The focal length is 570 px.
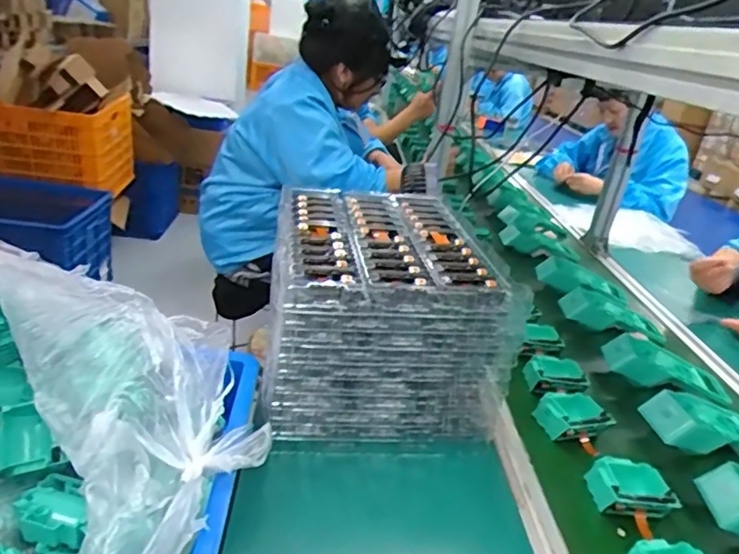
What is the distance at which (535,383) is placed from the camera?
2.751 feet

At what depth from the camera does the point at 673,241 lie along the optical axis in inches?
66.28

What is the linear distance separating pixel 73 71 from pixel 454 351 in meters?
2.138

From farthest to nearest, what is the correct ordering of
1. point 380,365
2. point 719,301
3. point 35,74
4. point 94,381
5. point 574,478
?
point 35,74
point 719,301
point 574,478
point 380,365
point 94,381

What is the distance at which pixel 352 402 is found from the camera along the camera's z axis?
25.75 inches

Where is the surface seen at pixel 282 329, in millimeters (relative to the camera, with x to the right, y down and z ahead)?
(-92, 56, 605)

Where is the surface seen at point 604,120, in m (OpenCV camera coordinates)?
(0.850, -0.567, 2.079)

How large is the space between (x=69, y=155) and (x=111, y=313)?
1891 mm

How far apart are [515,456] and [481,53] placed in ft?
3.098

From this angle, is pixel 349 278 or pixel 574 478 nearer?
pixel 349 278

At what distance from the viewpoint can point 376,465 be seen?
26.46 inches

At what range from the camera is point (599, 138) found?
86.83 inches

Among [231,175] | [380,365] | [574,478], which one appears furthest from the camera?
[231,175]

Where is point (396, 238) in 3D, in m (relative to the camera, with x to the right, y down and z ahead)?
(0.036, -0.052, 0.769)

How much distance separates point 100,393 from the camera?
574 millimetres

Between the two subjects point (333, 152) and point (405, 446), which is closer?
point (405, 446)

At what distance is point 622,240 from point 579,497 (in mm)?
1106

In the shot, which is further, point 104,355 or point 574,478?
point 574,478

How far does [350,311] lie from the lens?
0.609 metres

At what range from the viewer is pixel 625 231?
1639 millimetres

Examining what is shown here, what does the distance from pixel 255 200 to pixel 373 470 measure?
1039 millimetres

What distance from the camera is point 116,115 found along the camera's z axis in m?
2.412

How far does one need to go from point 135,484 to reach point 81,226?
6.150 ft
